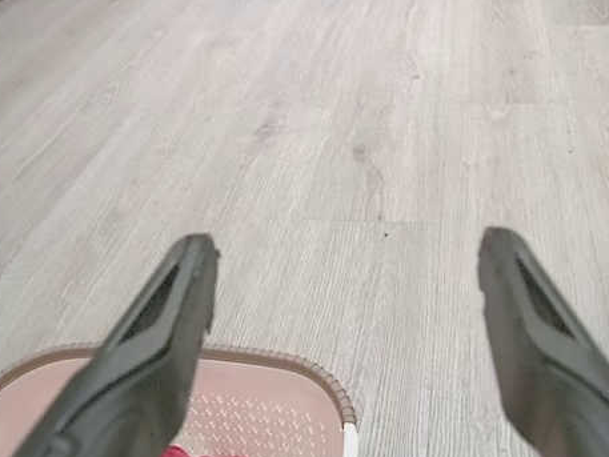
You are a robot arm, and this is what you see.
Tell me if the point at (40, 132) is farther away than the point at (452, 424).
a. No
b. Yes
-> b
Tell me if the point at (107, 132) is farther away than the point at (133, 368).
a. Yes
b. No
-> a
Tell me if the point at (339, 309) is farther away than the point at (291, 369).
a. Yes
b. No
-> a
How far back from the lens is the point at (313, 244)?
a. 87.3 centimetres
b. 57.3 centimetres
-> a
